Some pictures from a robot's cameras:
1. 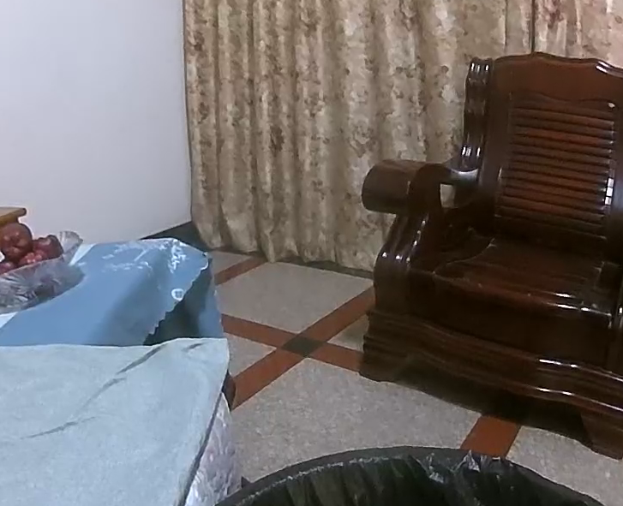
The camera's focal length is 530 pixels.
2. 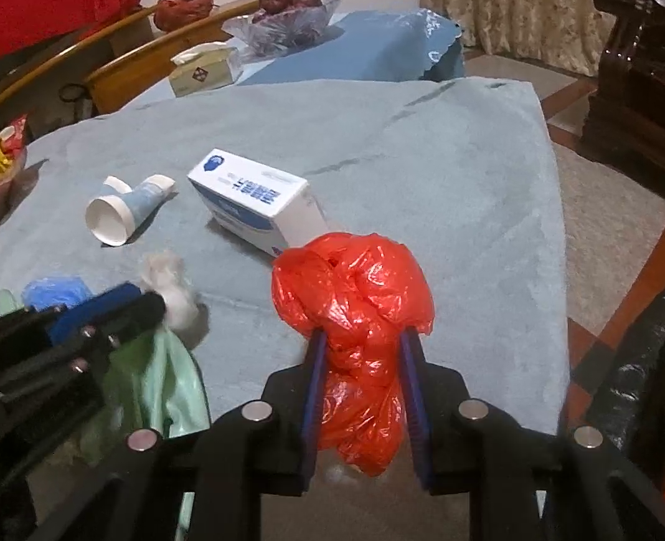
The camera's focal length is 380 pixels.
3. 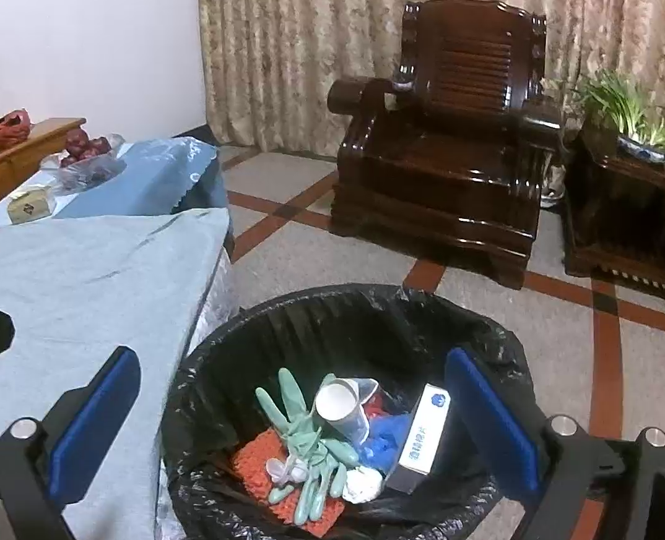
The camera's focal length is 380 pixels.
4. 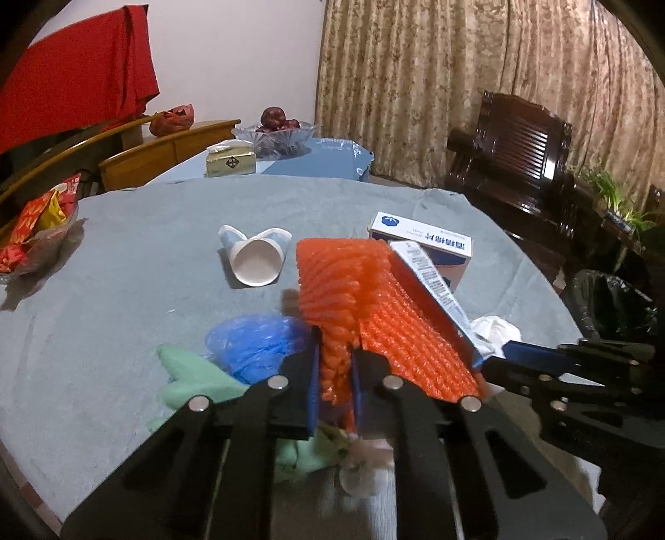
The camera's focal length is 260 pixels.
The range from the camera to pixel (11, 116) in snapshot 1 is 6.3 feet.
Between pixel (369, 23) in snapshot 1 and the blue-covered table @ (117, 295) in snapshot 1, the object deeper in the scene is pixel (369, 23) in snapshot 1.
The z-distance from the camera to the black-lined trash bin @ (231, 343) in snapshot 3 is 1.3 feet.
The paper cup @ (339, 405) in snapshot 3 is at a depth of 1.3 feet.
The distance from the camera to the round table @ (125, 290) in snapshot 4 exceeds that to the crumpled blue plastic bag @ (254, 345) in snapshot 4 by 0.3 feet.
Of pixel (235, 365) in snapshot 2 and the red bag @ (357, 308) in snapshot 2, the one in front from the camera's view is the red bag @ (357, 308) in snapshot 2.
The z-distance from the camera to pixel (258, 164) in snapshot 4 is 2.0 feet.
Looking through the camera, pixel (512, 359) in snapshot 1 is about 4.1 feet away.
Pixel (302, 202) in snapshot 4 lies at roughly 1.3 feet from the camera.
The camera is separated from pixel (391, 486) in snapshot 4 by 0.4 feet.
